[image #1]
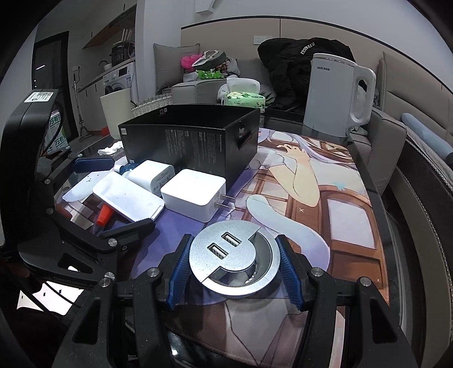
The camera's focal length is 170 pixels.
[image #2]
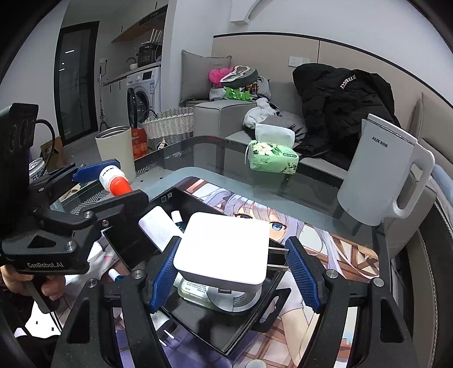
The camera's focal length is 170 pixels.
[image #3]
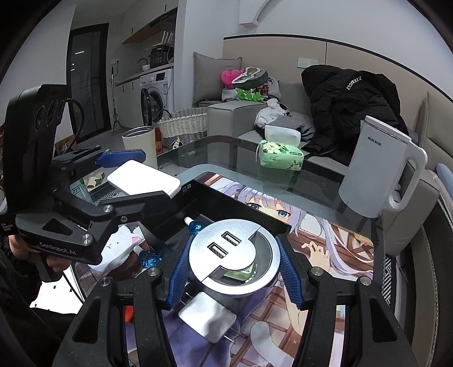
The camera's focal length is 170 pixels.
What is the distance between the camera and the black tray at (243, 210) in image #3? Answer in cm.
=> Along the camera's viewing axis, the black tray at (243, 210) in image #3 is 24.8 centimeters out.
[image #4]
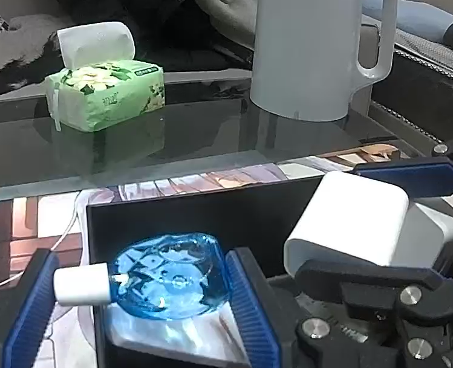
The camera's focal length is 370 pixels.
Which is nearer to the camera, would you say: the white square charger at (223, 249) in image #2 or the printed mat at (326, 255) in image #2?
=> Between the printed mat at (326, 255) in image #2 and the white square charger at (223, 249) in image #2, the nearer to the camera turns out to be the white square charger.
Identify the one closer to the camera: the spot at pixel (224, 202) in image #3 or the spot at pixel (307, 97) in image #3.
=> Of the spot at pixel (224, 202) in image #3 and the spot at pixel (307, 97) in image #3, nearest the camera position is the spot at pixel (224, 202) in image #3.
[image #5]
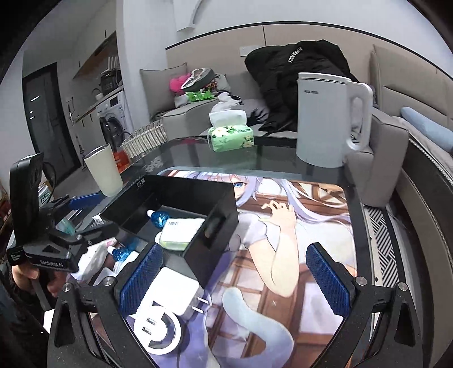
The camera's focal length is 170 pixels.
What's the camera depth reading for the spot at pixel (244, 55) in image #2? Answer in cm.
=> The camera sees the spot at pixel (244, 55) in image #2 at a depth of 118.8 centimeters.
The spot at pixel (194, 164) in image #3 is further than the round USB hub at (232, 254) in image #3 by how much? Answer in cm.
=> Compared with the round USB hub at (232, 254) in image #3, the spot at pixel (194, 164) in image #3 is farther from the lens by 39.1 centimeters.
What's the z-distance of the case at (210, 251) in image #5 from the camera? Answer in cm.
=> The distance between the lens and the case at (210, 251) in image #5 is 18.9 centimeters.
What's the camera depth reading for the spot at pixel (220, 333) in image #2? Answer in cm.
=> The distance from the camera to the spot at pixel (220, 333) in image #2 comes out to 14.3 centimeters.
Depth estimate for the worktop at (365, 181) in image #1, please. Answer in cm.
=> The worktop at (365, 181) in image #1 appears at a camera distance of 22.2 centimeters.
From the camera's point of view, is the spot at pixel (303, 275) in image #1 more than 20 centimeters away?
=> no
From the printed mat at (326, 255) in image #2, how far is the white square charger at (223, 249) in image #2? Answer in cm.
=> The real-world distance between the printed mat at (326, 255) in image #2 and the white square charger at (223, 249) in image #2 is approximately 21.8 centimeters.
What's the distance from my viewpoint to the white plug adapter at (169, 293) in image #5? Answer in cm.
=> Relative to the camera, the white plug adapter at (169, 293) in image #5 sits at a depth of 15.9 centimeters.
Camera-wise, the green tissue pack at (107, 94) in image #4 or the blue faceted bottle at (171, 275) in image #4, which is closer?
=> For the green tissue pack at (107, 94) in image #4 versus the blue faceted bottle at (171, 275) in image #4, closer to the camera is the blue faceted bottle.
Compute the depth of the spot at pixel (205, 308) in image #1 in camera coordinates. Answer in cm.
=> The range from the camera to the spot at pixel (205, 308) in image #1 is 9.9 centimeters.
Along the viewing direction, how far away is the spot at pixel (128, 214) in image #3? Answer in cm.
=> In camera coordinates, the spot at pixel (128, 214) in image #3 has a depth of 9.9 centimeters.
